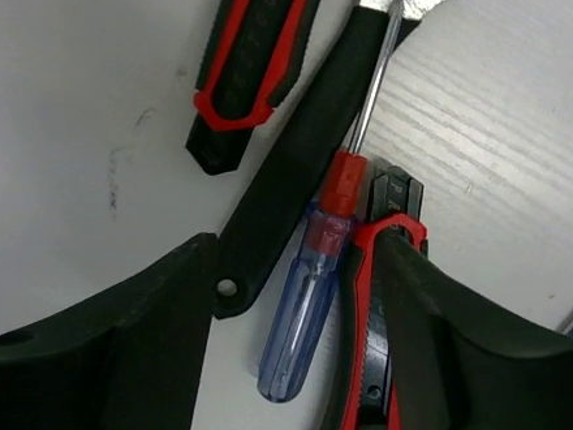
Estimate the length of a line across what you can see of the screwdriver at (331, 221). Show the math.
True size ≈ 15.4 cm
Edge pixels: (272, 401), (403, 6)
Size in the image = √((403 − 272)² + (401 − 6)²) = 416 px
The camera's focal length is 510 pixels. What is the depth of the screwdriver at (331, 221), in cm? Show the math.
Distance = focal length × true size / size in the image = 510 × 15.4 / 416 = 18.9 cm
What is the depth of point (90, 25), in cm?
17.5
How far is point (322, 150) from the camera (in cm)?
18.2
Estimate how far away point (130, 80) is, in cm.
18.0
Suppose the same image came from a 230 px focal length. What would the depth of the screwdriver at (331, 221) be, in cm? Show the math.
Distance = focal length × true size / size in the image = 230 × 15.4 / 416 = 8.5 cm
